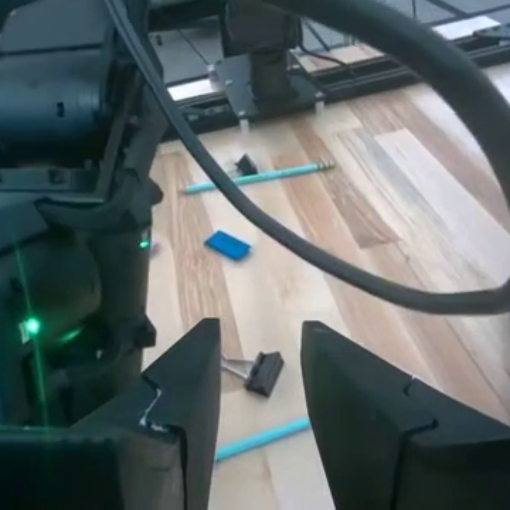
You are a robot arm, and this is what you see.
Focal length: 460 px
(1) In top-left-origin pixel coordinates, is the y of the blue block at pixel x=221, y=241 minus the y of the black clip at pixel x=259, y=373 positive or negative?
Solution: Negative.
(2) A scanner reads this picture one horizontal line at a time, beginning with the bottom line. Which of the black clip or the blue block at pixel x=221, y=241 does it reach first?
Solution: The black clip.
